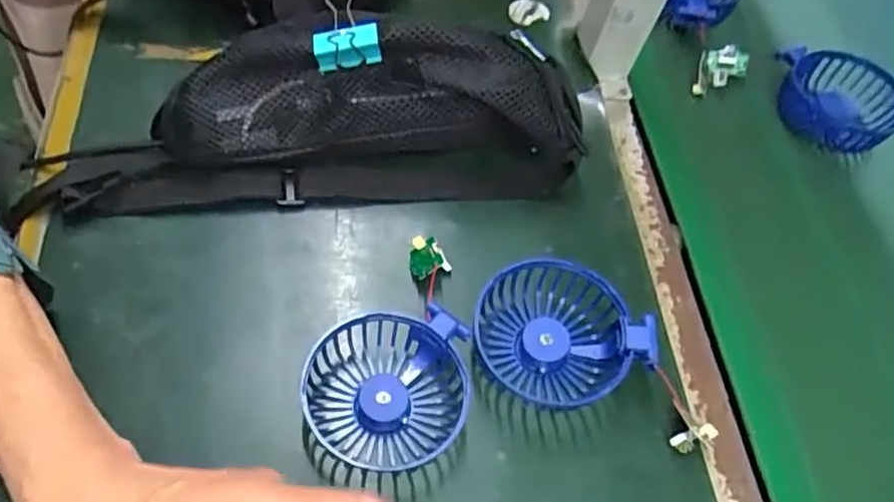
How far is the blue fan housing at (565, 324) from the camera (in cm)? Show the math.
Opposite edges: (472, 334), (657, 334)
True size ≈ 10.8 cm
Size in pixels = 657 - 472 = 185 px
Focal length ≈ 650 px
Depth = focal length · true size / size in pixels = 650 · 10.8 / 185 = 37.9 cm
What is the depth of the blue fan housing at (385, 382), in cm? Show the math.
Opposite edges: (299, 391), (470, 391)
True size ≈ 9.5 cm
Size in pixels = 470 - 299 = 171 px
Depth = focal length · true size / size in pixels = 650 · 9.5 / 171 = 36.1 cm
